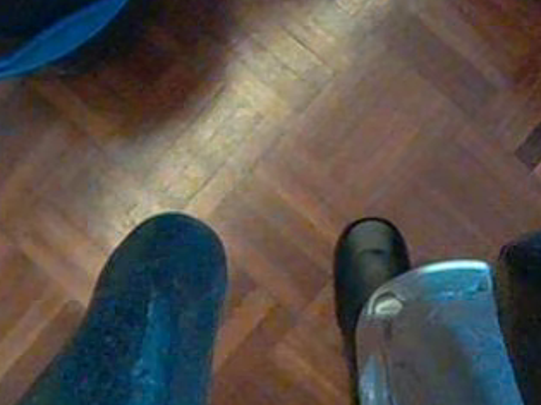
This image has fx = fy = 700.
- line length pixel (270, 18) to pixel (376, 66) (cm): 10.7
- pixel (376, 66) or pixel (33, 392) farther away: pixel (376, 66)
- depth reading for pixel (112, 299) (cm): 7.4
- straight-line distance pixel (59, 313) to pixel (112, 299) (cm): 60.8
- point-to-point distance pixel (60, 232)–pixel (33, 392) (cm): 61.0
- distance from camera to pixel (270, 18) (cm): 64.1
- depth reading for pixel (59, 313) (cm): 64.7
